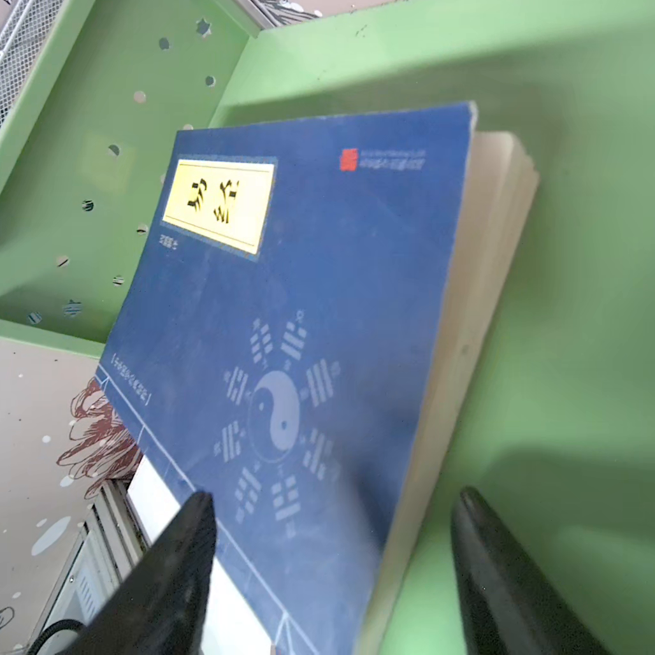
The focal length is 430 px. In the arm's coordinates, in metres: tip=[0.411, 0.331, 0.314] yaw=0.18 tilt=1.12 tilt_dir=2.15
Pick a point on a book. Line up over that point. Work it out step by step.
Book: at (283, 374)
Where the gripper would land: (346, 511)
Offset right in the image ≈ -0.020 m
Offset up in the image ≈ 0.033 m
Image right, in the arm's axes = (cos(yaw), sin(yaw)) = (cos(0.18), sin(0.18)) = (0.984, 0.179)
Image up, in the arm's axes = (-sin(yaw), cos(yaw)) = (-0.179, 0.984)
Move = offset right * image right + offset up * image up = -0.020 * (0.984, 0.179) + 0.033 * (-0.179, 0.984) = (-0.026, 0.029) m
New position = tip + move = (0.411, 0.331) + (-0.026, 0.029) = (0.385, 0.360) m
Distance to move = sqrt((-0.026)^2 + 0.029^2) = 0.039 m
Lined up before the move (within 0.02 m)? 0.039 >= 0.02, so no
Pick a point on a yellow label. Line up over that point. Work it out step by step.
Yellow label: at (220, 191)
Where the gripper would land: (346, 511)
Offset right in the image ≈ -0.054 m
Offset up in the image ≈ 0.107 m
Image right, in the arm's axes = (cos(yaw), sin(yaw)) = (cos(0.18), sin(0.18)) = (0.984, 0.179)
Image up, in the arm's axes = (-sin(yaw), cos(yaw)) = (-0.179, 0.984)
Move = offset right * image right + offset up * image up = -0.054 * (0.984, 0.179) + 0.107 * (-0.179, 0.984) = (-0.072, 0.096) m
New position = tip + move = (0.411, 0.331) + (-0.072, 0.096) = (0.339, 0.427) m
Distance to move = sqrt((-0.072)^2 + 0.096^2) = 0.120 m
Lined up before the move (within 0.02 m)? 0.120 >= 0.02, so no
